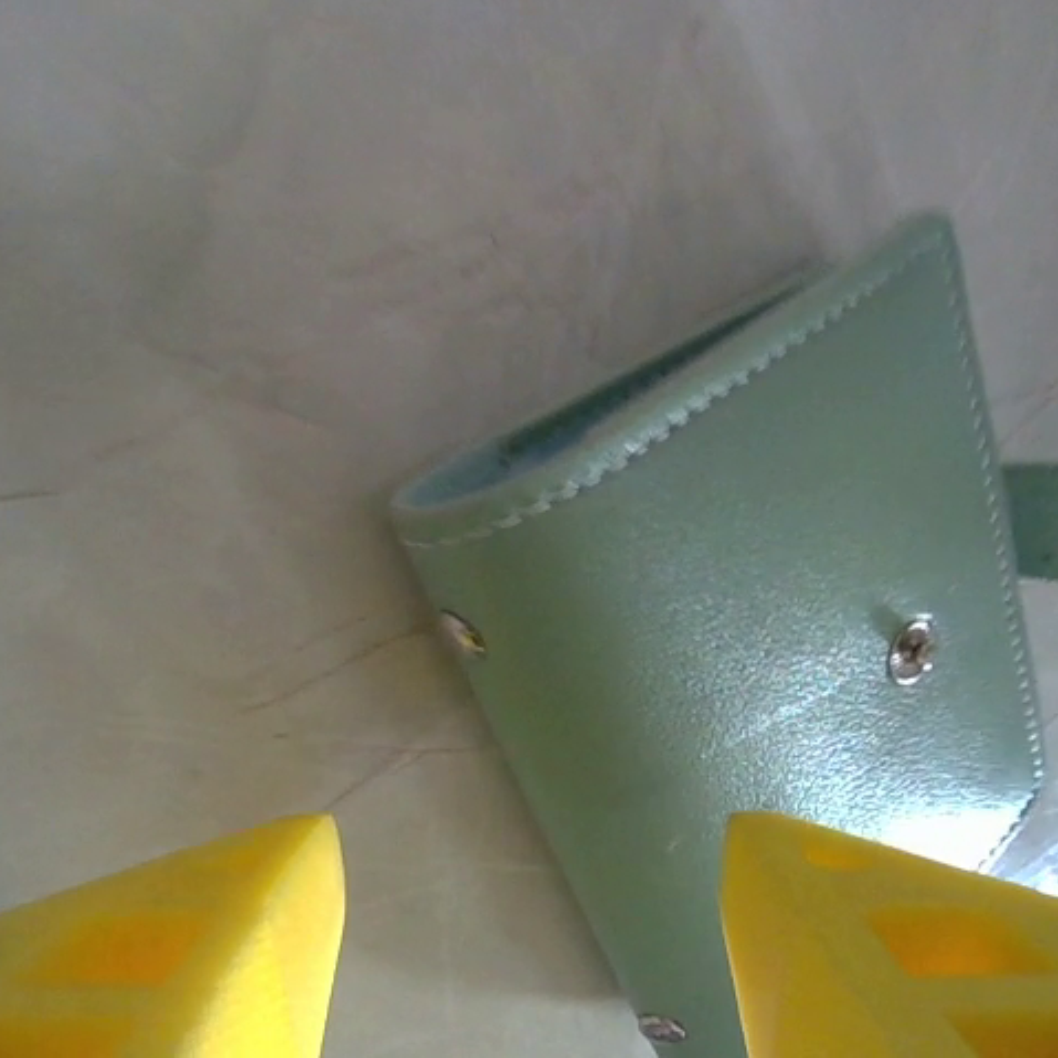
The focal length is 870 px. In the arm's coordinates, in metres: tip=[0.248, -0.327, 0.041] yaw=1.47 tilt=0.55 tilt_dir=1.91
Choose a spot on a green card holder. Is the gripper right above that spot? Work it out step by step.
Green card holder: pixel (721, 584)
Where the gripper would land: (444, 768)
Offset right in the image: about 0.025 m
Offset up in the image: about 0.028 m
Image right, in the arm's axes = (cos(yaw), sin(yaw)) = (cos(1.47), sin(1.47)) = (0.101, 0.995)
Image up, in the arm's axes = (-sin(yaw), cos(yaw)) = (-0.995, 0.101)
Move = offset right * image right + offset up * image up = 0.025 * (0.101, 0.995) + 0.028 * (-0.995, 0.101) = (-0.025, 0.028) m
Target = tip + move = (0.248, -0.327) + (-0.025, 0.028) = (0.223, -0.299) m
Length of the move = sqrt((-0.025)^2 + 0.028^2) = 0.038 m
Lined up (within 0.02 m)? 0.038 >= 0.02, so no
